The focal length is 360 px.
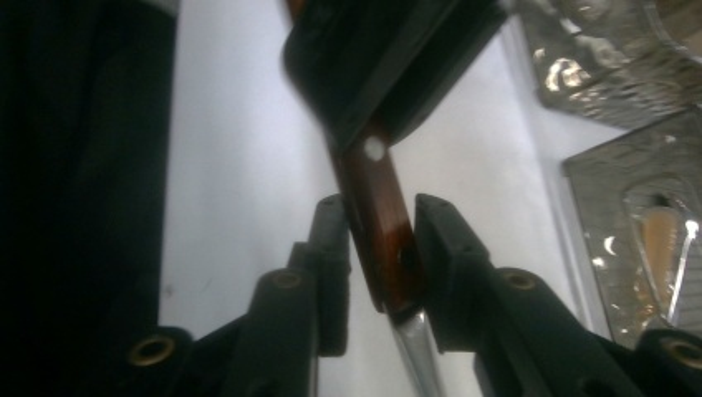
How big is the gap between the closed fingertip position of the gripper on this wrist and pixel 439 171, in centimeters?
9.3

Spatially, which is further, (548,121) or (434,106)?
(548,121)

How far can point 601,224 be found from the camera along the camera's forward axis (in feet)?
0.744

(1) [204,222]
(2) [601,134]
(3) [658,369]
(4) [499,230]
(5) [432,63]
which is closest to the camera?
(3) [658,369]

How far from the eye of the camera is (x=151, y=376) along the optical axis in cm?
5.0

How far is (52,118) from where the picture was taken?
0.164m

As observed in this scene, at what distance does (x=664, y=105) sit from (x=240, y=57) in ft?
1.032

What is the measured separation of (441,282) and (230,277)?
0.272 feet

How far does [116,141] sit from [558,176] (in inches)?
10.58

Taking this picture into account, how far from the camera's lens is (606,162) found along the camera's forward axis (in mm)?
227

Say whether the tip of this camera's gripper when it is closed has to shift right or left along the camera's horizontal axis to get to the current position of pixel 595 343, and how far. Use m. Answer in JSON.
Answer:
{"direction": "right", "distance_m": 0.027}

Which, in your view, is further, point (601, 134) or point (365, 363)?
point (601, 134)

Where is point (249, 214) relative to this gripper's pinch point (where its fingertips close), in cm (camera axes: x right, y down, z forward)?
(-4.8, -0.1, 2.5)

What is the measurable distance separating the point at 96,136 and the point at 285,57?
0.144m

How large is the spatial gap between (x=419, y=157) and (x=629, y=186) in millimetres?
134

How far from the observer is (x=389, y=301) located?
0.072 m

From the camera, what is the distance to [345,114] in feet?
0.229

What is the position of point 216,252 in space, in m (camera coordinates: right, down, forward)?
(-0.048, 0.019, 0.128)

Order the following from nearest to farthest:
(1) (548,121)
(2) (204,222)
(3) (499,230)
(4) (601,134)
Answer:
(2) (204,222)
(3) (499,230)
(1) (548,121)
(4) (601,134)

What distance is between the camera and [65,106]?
0.169 m

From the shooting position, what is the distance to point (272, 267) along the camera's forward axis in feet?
0.444

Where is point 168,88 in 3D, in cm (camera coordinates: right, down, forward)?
(-7.2, -4.4, 14.2)

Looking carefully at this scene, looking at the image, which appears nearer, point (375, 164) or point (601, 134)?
point (375, 164)

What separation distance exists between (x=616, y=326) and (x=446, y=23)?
0.754 ft

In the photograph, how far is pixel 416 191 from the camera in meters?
0.182

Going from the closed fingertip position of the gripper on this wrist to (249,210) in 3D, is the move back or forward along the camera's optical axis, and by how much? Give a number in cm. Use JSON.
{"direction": "forward", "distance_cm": 2.6}

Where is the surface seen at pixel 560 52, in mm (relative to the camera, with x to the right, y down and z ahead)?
(147, -103, 250)
